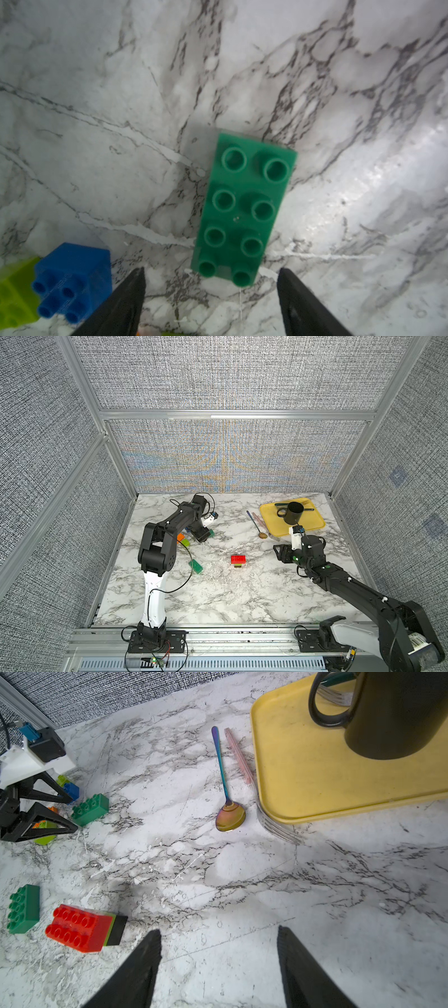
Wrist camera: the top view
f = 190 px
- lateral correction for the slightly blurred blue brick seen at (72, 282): left
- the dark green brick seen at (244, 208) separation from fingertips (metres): 0.04
